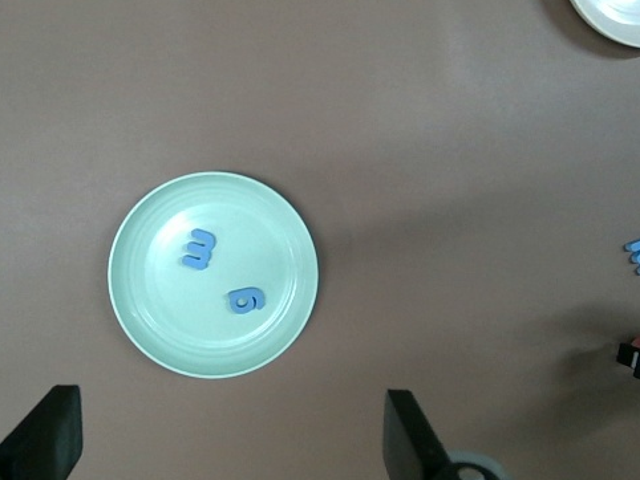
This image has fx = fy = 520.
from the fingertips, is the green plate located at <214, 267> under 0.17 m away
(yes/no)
no
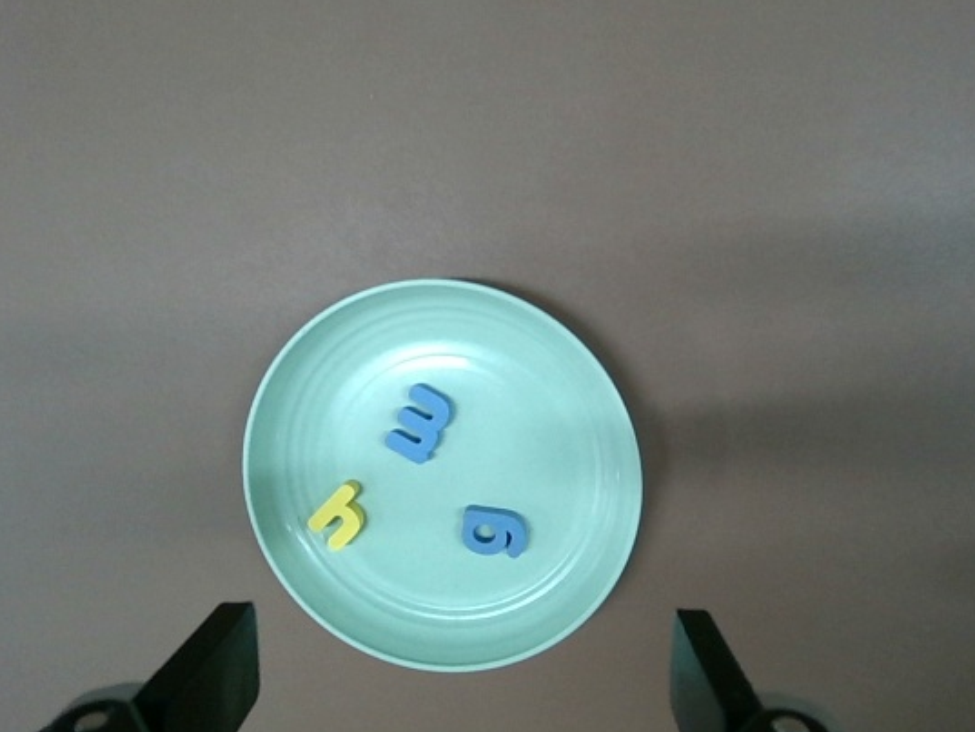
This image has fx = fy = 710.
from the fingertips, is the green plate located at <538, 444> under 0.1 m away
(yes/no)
no
